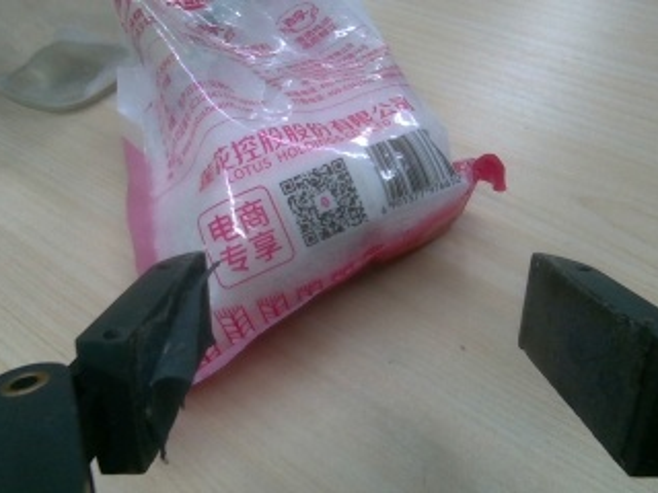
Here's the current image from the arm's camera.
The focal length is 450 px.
Say the depth of the bag at <290, 155>. (in m)
Looking through the camera, the bag at <290, 155> is about 0.136 metres away.

